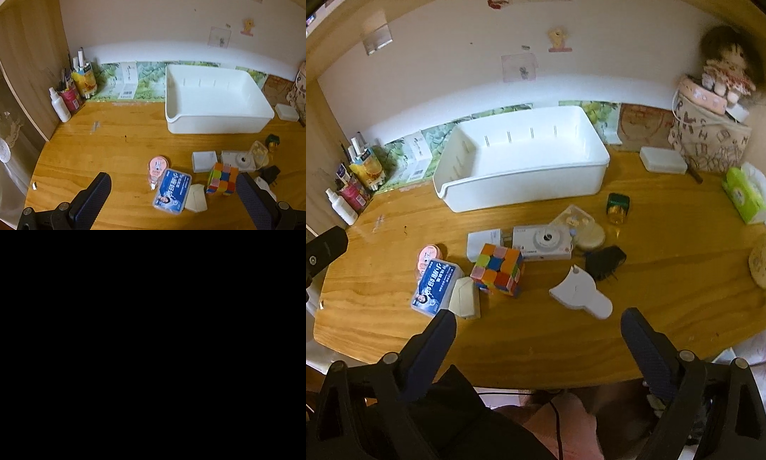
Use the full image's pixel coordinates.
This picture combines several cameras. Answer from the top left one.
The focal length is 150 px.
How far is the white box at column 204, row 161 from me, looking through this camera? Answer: Approximately 33.6 centimeters.
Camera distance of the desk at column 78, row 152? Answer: Approximately 36.5 centimeters.
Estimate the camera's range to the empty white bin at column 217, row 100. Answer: Approximately 51.4 centimeters.
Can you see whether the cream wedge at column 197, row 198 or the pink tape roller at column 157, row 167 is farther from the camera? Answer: The pink tape roller.
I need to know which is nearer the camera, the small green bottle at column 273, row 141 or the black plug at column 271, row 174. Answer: The black plug.
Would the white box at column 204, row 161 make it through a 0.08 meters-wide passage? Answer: Yes.
